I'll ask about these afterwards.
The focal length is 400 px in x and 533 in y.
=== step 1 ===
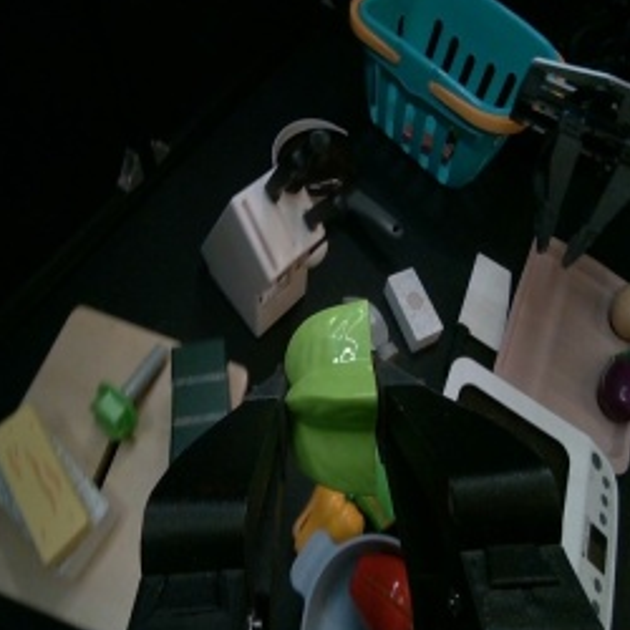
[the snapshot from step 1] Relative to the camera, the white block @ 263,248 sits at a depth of 36.5 centimeters.
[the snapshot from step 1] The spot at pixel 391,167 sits 57.7 centimeters from the camera.
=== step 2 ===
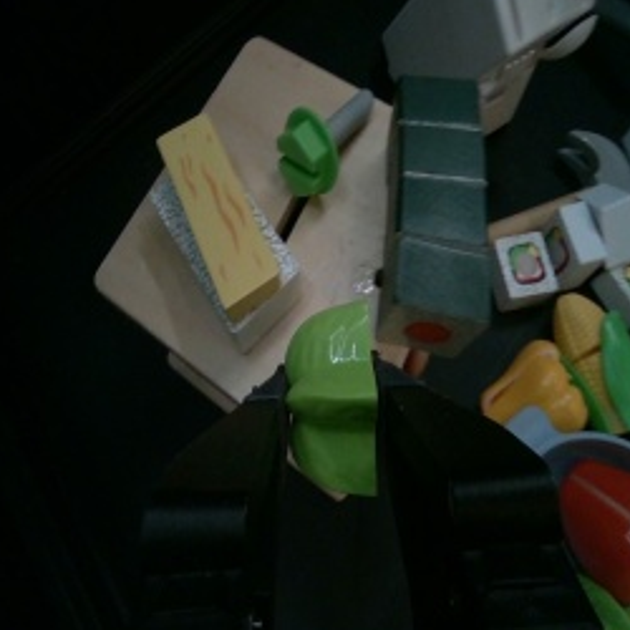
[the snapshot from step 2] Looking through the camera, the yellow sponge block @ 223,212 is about 17.2 centimeters away.
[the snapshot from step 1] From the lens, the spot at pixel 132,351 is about 31.3 centimeters away.
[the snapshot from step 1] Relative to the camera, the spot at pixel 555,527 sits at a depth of 7.1 centimeters.
